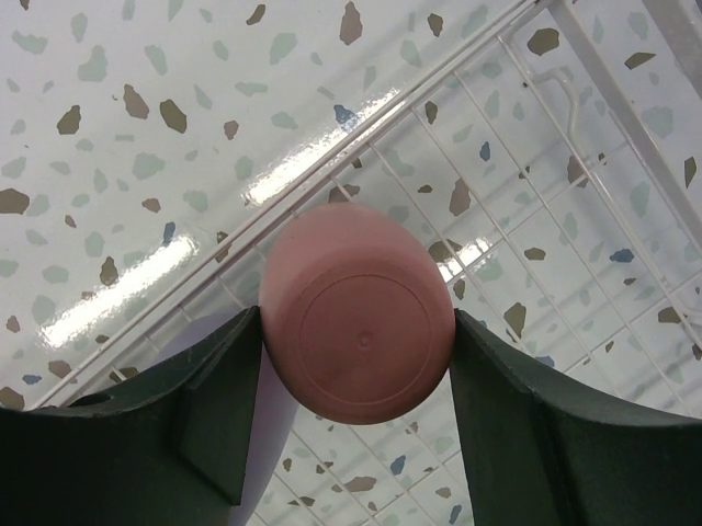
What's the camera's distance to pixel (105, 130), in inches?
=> ~10.0 inches
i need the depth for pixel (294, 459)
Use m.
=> ~0.296 meters
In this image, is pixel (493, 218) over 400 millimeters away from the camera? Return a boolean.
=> false
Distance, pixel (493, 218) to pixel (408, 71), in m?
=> ~0.102 meters
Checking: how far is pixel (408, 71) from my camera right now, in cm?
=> ~25.3 centimeters
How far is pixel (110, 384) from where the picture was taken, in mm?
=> ~281 millimeters
